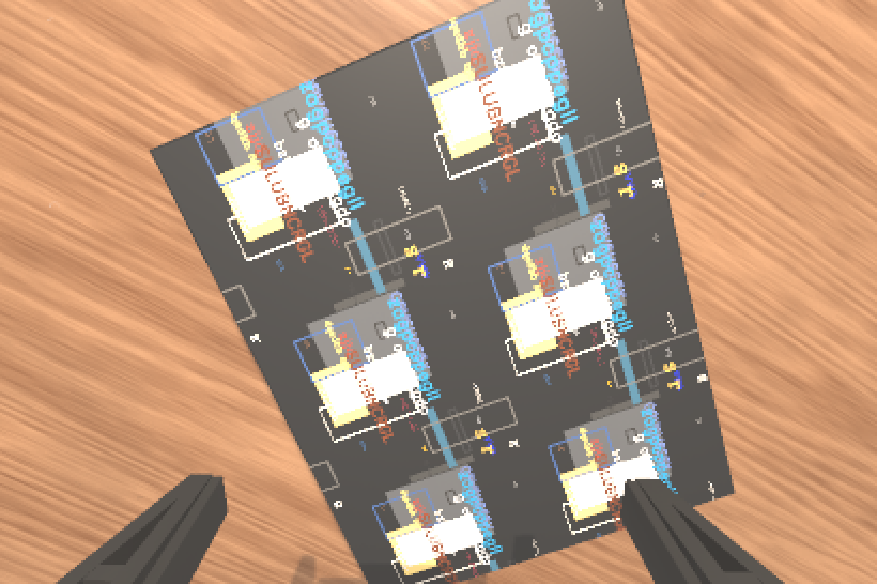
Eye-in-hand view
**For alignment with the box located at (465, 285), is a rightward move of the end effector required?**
Yes.

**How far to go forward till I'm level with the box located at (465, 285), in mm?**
76 mm more.

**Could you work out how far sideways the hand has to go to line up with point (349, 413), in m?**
0.024 m to the left, approximately.

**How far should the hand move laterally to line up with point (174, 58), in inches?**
That's 4.2 in to the left.

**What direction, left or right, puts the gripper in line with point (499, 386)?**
Right, judging by the image.

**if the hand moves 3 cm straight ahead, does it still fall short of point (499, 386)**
Yes.

